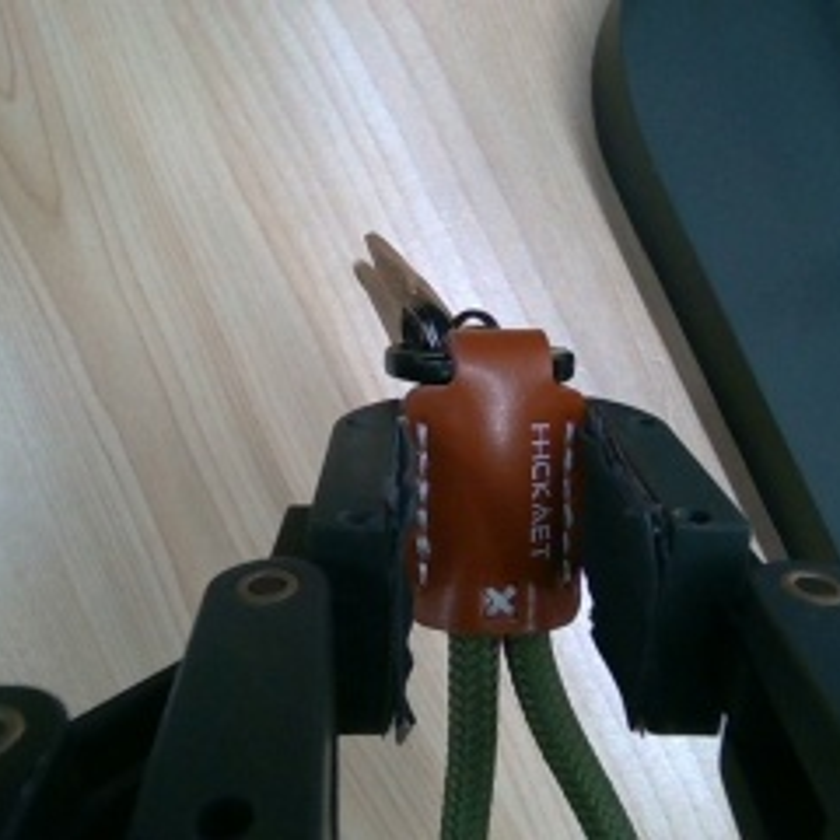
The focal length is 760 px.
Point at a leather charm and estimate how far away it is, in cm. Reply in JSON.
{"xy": [495, 425], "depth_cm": 8.3}
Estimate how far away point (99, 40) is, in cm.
23.7
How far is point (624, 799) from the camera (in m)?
0.234
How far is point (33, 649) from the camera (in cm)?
22.3
